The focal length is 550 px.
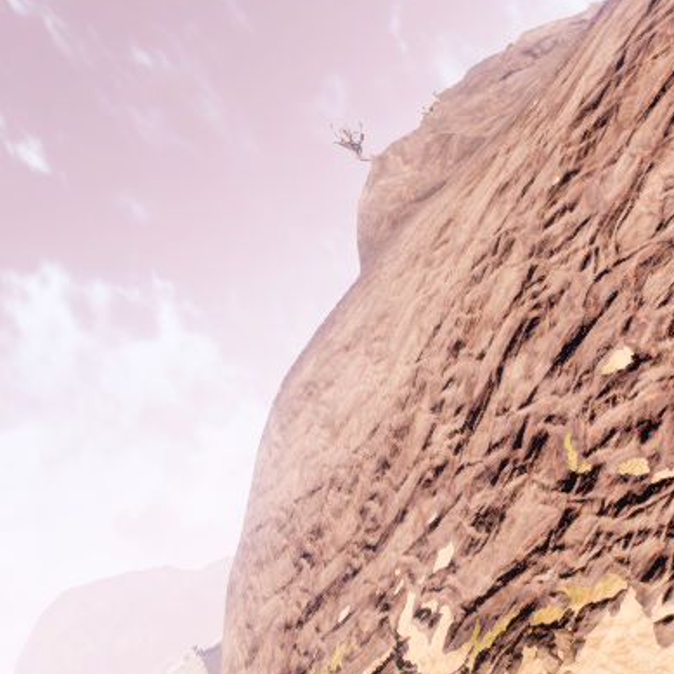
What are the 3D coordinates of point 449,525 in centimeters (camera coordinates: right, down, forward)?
(136, 227, 668)

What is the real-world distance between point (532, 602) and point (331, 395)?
11.8 meters

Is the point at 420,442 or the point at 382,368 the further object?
the point at 382,368

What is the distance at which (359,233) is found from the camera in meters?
30.2

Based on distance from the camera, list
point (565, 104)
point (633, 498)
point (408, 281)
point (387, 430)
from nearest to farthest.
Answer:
point (633, 498) < point (565, 104) < point (387, 430) < point (408, 281)

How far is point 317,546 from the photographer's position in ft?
40.3

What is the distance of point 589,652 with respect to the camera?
3.11 m

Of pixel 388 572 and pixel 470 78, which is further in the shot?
pixel 470 78

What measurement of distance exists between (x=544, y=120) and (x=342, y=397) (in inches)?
329

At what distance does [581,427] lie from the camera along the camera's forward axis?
4.74m

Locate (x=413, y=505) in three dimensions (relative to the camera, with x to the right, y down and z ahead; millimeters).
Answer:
(1184, 2583, 8536)

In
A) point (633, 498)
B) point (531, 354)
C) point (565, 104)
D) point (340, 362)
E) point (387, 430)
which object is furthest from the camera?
point (340, 362)

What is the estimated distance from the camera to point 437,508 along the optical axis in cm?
739

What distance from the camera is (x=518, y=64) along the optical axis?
94.2ft

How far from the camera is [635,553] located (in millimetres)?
3336

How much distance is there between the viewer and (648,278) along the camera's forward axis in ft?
15.7

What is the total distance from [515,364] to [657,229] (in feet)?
7.70

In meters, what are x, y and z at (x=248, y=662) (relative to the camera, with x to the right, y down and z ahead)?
(-2.03, 7.54, 12.81)

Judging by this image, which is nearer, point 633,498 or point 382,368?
point 633,498

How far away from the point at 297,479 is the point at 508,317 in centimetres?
940

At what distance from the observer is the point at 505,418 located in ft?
21.3

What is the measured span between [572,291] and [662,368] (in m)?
2.21

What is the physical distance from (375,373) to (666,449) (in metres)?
9.94
